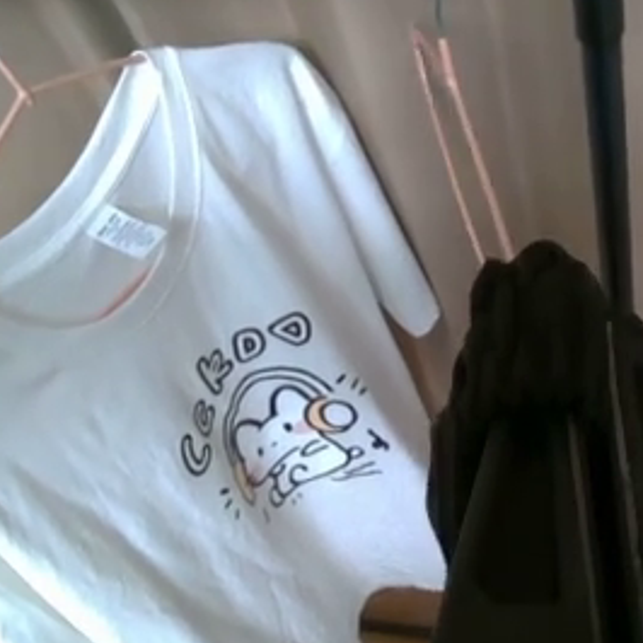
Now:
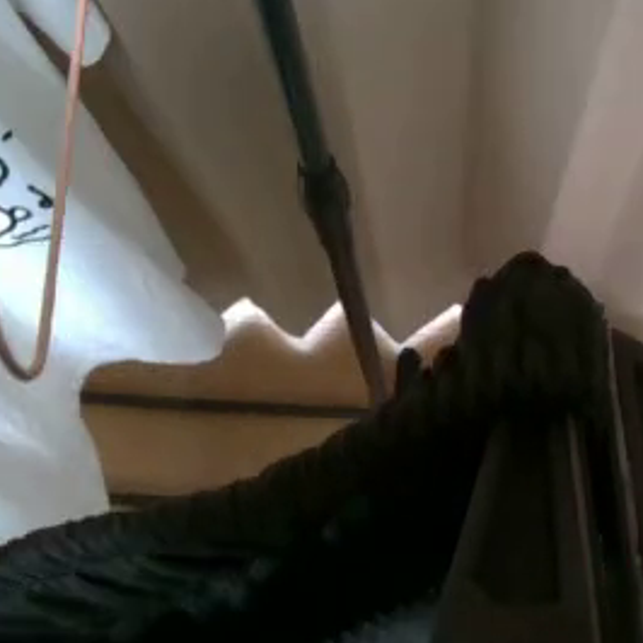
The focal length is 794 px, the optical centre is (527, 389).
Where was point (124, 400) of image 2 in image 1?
[387, 628]
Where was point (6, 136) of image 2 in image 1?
[361, 391]
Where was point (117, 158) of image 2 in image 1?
[424, 409]
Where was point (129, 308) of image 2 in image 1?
[414, 538]
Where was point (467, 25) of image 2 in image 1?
out of view
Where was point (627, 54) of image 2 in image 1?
out of view
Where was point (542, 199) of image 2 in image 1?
out of view
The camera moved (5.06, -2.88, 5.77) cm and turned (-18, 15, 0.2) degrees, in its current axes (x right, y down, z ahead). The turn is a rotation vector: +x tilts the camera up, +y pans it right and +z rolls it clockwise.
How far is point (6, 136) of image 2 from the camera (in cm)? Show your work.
Match in image 1: (361, 391)
Lens distortion: too large to triangulate
Estimated depth ≈ 59.0 cm
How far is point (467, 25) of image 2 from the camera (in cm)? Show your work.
Match in image 1: out of view, so can't triangulate
Estimated depth ≈ 74.2 cm
